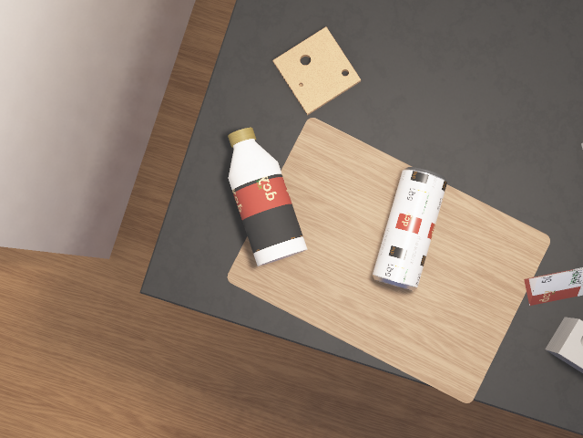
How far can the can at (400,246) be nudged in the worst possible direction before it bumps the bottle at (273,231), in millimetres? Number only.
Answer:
79
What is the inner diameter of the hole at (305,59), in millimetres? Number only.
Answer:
13
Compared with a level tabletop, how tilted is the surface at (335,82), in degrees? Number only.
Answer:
0
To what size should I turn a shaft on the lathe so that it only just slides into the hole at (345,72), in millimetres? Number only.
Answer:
8
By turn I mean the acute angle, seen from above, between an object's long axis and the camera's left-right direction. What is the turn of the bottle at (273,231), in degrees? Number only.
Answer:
71
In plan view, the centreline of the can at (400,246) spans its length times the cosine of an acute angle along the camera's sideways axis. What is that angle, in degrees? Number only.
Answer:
74
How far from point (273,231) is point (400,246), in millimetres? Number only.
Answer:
142
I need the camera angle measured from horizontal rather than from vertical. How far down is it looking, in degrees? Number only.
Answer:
86
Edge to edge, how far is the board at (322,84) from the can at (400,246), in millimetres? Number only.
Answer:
118
